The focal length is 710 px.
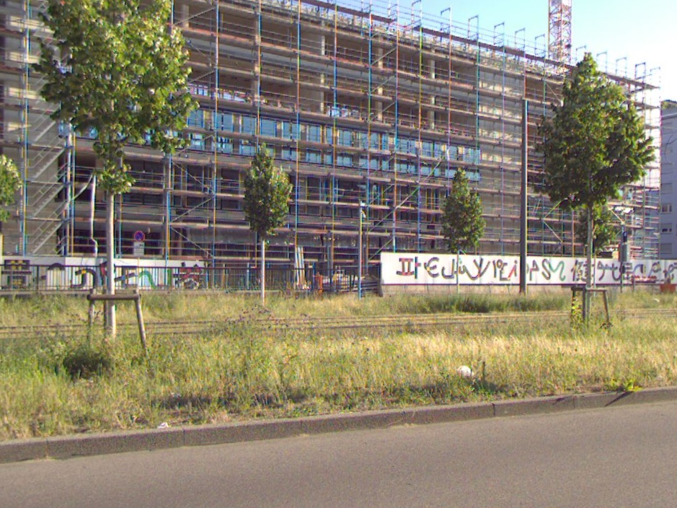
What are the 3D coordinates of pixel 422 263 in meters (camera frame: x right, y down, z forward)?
(5.83, 0.66, 49.61)

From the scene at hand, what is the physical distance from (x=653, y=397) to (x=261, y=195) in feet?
68.4

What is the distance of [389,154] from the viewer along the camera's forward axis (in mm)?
56496

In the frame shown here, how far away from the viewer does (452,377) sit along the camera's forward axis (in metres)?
7.60

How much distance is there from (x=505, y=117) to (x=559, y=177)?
50177 millimetres

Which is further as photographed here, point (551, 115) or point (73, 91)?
point (551, 115)

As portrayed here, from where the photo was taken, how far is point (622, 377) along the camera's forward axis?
7.71m

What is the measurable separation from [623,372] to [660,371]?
1.13 meters

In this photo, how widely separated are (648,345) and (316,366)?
589cm

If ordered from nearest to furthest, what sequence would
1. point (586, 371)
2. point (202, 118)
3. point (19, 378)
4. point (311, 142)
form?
point (19, 378), point (586, 371), point (202, 118), point (311, 142)

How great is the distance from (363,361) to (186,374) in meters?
2.47

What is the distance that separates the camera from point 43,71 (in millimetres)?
9200

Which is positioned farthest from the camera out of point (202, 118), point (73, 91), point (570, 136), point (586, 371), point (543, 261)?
point (543, 261)

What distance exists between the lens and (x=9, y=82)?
41.3 m

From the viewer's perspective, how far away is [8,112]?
1625 inches

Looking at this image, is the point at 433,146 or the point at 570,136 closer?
the point at 570,136

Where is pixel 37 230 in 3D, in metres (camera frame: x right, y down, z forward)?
(-17.96, -1.34, 42.09)

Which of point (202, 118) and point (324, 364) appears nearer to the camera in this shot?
point (324, 364)

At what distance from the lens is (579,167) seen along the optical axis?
1413 cm

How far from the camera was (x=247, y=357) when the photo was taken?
28.3 feet

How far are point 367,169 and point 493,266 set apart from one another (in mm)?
12061

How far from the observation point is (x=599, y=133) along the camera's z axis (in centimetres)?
1494

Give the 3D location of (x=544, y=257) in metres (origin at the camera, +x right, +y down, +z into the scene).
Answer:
(16.34, 0.25, 56.56)
